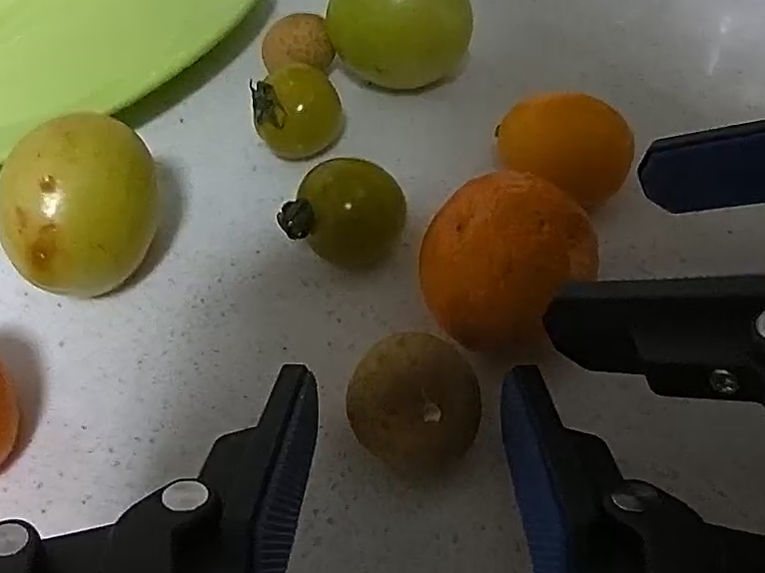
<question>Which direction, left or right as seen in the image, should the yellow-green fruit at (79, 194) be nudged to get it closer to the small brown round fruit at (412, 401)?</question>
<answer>right</answer>
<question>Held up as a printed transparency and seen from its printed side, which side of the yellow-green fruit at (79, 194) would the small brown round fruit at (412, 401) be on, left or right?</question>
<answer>right</answer>
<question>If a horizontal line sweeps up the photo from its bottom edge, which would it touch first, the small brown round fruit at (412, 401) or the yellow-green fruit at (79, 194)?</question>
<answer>the small brown round fruit</answer>
